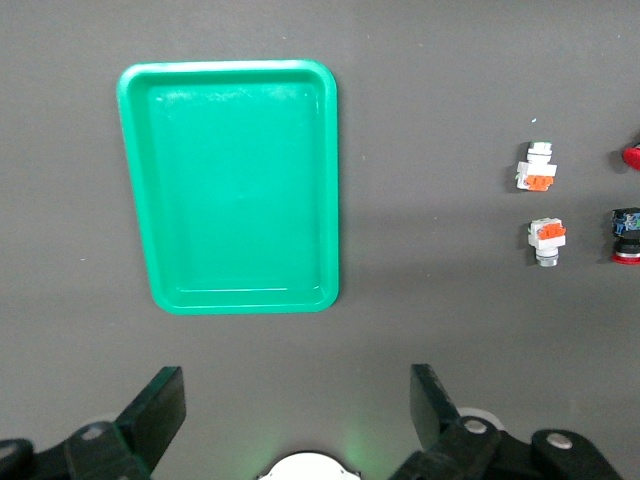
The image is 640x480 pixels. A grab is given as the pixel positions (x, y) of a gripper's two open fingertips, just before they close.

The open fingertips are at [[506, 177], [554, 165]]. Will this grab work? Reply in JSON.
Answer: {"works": true}

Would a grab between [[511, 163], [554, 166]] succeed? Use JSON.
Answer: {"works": true}

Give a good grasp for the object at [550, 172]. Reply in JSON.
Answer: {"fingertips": [[527, 197], [535, 131]]}

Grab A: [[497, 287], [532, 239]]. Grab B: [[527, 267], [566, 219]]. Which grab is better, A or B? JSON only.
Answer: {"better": "B", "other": "finger_hits_object"}

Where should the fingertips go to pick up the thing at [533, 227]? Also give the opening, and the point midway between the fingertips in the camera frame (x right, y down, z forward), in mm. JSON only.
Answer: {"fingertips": [[533, 214], [542, 269]], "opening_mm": 87, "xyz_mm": [308, -2, 550]}

